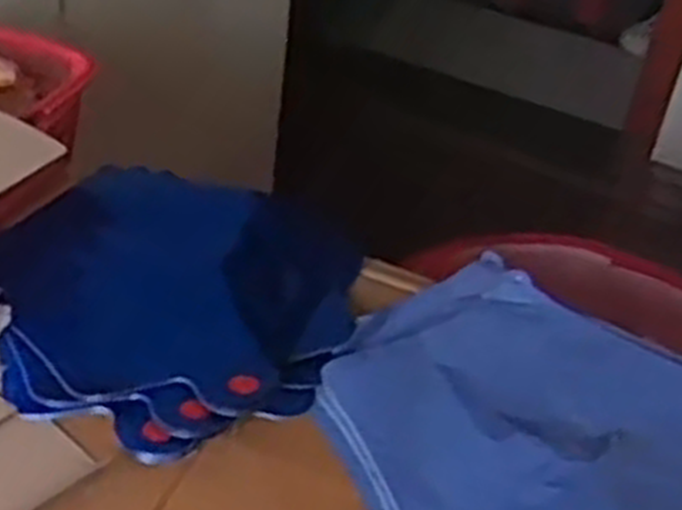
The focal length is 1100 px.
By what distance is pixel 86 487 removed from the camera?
21.25 inches

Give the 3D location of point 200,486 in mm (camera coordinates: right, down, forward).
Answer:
(-71, 116, 549)

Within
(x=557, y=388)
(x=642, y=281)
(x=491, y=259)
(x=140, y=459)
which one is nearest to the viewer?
(x=140, y=459)

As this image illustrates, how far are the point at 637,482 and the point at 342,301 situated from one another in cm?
21.0

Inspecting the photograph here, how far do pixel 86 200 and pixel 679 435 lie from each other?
408 mm

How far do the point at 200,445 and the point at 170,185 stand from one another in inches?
10.22

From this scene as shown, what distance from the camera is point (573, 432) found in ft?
2.048

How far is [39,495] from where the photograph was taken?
1.765 feet

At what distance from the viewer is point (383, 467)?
22.43 inches

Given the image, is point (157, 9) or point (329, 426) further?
point (157, 9)

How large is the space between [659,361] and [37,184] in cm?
39.9

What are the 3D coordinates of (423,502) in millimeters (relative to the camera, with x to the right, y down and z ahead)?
(41, 124, 553)

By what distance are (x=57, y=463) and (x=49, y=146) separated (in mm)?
195

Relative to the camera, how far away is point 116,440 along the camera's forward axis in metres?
0.561

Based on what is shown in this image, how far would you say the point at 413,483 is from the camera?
1.845ft

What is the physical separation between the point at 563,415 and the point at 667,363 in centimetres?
10.1

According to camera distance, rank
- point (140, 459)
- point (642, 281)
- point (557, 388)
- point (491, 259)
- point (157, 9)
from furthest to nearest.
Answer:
point (157, 9), point (642, 281), point (491, 259), point (557, 388), point (140, 459)

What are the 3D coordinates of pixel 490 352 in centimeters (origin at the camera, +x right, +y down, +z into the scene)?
(9.2, 6.0, 68.1)

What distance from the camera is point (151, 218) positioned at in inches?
29.96

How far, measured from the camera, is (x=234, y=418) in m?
0.577

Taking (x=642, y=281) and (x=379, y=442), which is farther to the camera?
(x=642, y=281)

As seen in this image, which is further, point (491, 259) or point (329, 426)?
point (491, 259)

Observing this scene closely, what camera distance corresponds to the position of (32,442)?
0.564m
